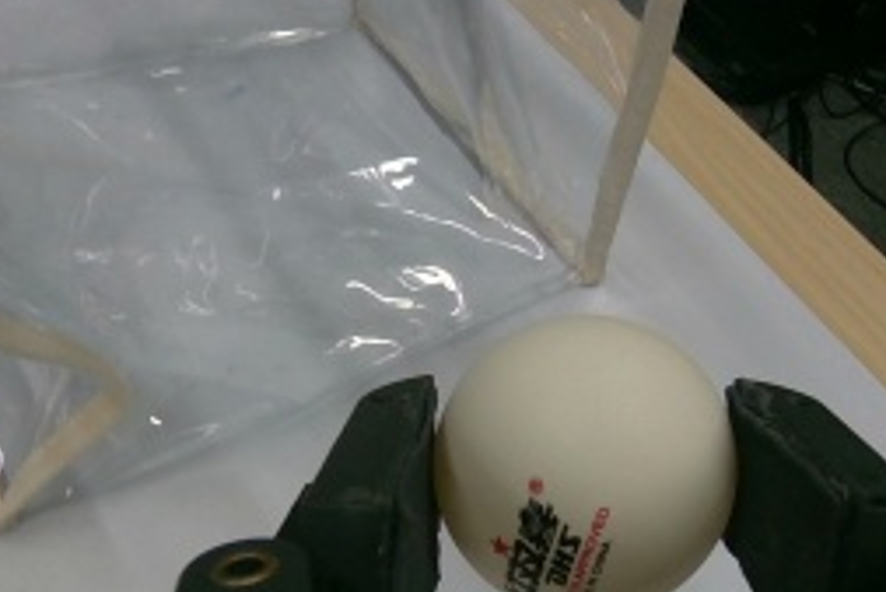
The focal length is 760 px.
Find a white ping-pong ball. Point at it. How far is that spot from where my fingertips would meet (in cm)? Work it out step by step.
Where the fingertips would meet: pixel (580, 439), depth ≈ 11.2 cm
White ping-pong ball: pixel (586, 464), depth ≈ 7.3 cm
Ahead = object depth - fingertip depth = 7.3 - 11.2 = -3.9 cm
Right of the fingertips ≈ -0.3 cm
Down from the fingertips ≈ 0.0 cm
Straight-line distance = √(ahead² + right² + down²) = √((-3.9)² + (-0.3)² + 0.0²) = 3.9 cm
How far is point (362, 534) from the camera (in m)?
0.069
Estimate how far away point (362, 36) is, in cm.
39.8
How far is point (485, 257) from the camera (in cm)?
33.5
